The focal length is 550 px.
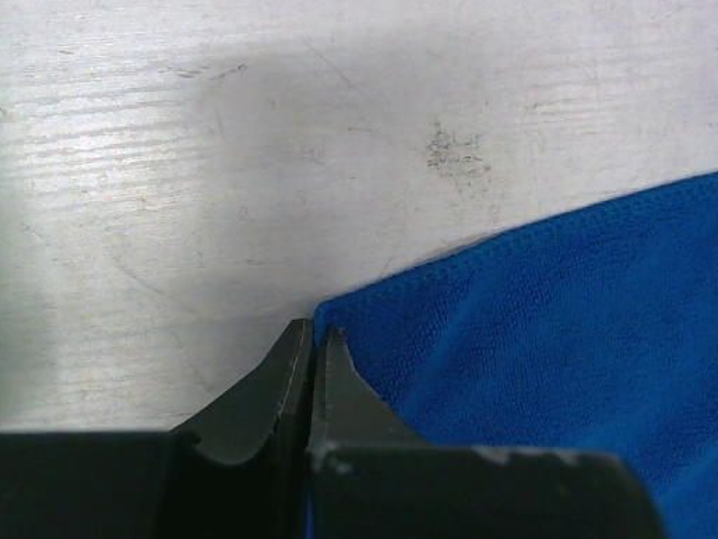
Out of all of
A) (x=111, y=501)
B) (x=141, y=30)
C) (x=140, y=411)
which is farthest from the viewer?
(x=140, y=411)

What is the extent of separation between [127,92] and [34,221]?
1.56 inches

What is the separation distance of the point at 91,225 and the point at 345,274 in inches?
2.64

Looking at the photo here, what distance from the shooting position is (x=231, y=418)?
83 millimetres

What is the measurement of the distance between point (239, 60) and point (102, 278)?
0.065 m

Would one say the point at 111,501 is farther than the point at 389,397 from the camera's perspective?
No

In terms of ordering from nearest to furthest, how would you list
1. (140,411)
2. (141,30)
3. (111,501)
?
(111,501), (141,30), (140,411)

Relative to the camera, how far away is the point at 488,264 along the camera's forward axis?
0.518 feet

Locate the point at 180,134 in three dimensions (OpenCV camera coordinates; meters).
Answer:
(-0.044, -0.034, 0.135)

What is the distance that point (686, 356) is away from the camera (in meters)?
0.177

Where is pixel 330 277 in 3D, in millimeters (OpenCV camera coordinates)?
(-8, 2, 151)

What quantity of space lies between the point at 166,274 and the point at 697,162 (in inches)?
6.18

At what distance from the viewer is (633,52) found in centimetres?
15.5

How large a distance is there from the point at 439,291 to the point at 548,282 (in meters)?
0.033

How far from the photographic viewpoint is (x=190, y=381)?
150 millimetres

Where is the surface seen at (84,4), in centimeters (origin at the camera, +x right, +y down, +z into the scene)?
(-6.4, -6.2, 12.5)

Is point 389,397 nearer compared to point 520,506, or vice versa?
point 520,506

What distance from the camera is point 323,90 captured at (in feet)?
0.460

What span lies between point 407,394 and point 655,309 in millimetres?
82

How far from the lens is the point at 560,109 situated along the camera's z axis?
0.154m

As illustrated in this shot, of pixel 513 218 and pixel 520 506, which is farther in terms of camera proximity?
pixel 513 218

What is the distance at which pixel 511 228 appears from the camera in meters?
0.159

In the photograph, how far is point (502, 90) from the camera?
0.150m
